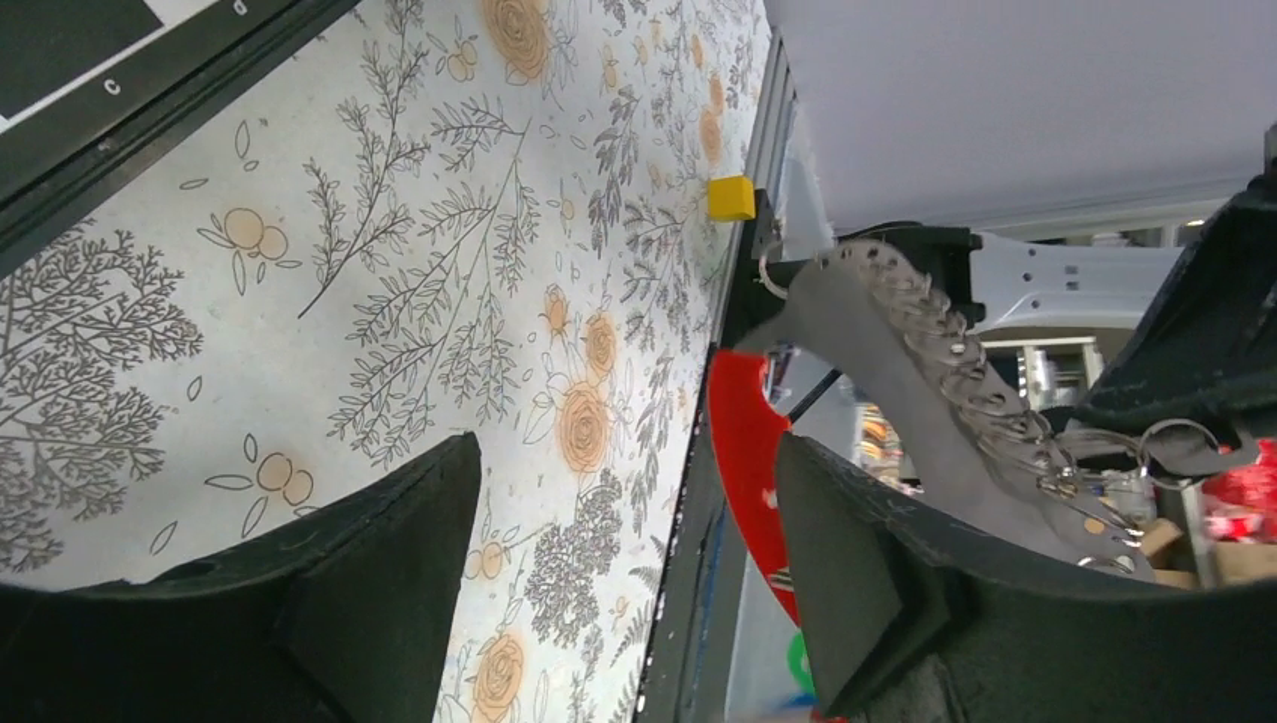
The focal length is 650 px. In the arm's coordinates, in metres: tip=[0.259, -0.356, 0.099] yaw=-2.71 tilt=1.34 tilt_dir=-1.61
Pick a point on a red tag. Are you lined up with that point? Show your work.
Red tag: at (746, 452)
Spot straight below the gripper: (370, 456)
Gap right in the image ~ 0.072 m
Gap up in the image ~ 0.002 m
Image right, in the arm's axes = (cos(yaw), sin(yaw)) = (cos(-2.71), sin(-2.71)) = (-0.908, -0.418)
Image up, in the arm's axes = (-sin(yaw), cos(yaw)) = (0.418, -0.908)
Move = gap right * image right + gap up * image up = 0.072 * (-0.908, -0.418) + 0.002 * (0.418, -0.908) = (-0.065, -0.032) m
Target = tip + move = (0.259, -0.356) + (-0.065, -0.032) = (0.194, -0.388) m
Length of the move = sqrt((-0.065)**2 + (-0.032)**2) = 0.072 m
Lined up (within 0.02 m)? 0.072 >= 0.02, so no
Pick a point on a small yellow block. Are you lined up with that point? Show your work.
Small yellow block: at (731, 198)
Spot straight below the gripper: (370, 456)
Gap right in the image ~ 0.263 m
Gap up in the image ~ 0.185 m
Image right, in the arm's axes = (cos(yaw), sin(yaw)) = (cos(-2.71), sin(-2.71)) = (-0.908, -0.418)
Image up, in the arm's axes = (-sin(yaw), cos(yaw)) = (0.418, -0.908)
Move = gap right * image right + gap up * image up = 0.263 * (-0.908, -0.418) + 0.185 * (0.418, -0.908) = (-0.161, -0.278) m
Target = tip + move = (0.259, -0.356) + (-0.161, -0.278) = (0.098, -0.634) m
Length of the move = sqrt((-0.161)**2 + (-0.278)**2) = 0.321 m
Lined up (within 0.02 m)? 0.321 >= 0.02, so no
